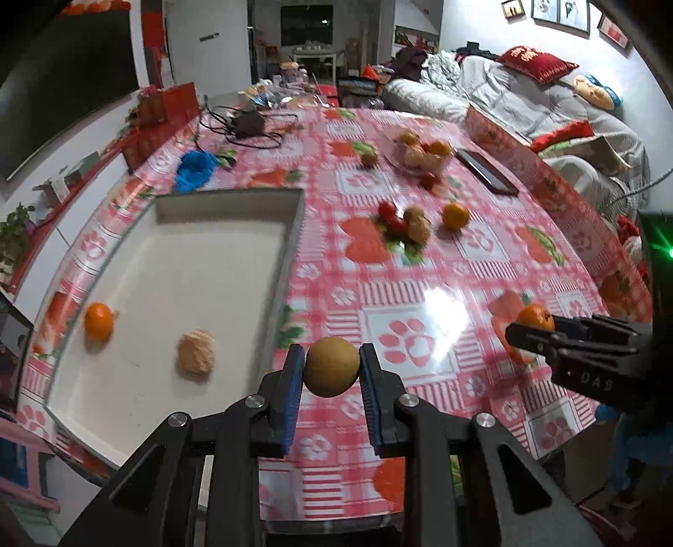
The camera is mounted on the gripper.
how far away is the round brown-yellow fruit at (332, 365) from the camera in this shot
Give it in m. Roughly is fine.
It's about 0.10 meters away.
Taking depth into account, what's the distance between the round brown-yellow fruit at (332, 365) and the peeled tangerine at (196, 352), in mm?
About 106 millimeters apart.
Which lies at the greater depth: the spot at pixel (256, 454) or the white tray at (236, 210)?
That would be the white tray at (236, 210).
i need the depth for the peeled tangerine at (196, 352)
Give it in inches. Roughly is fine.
Somewhere near 6 inches.
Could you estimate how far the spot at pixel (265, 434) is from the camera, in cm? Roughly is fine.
The camera is 6 centimeters from the spot at pixel (265, 434).
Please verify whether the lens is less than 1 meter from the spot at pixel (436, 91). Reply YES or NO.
NO
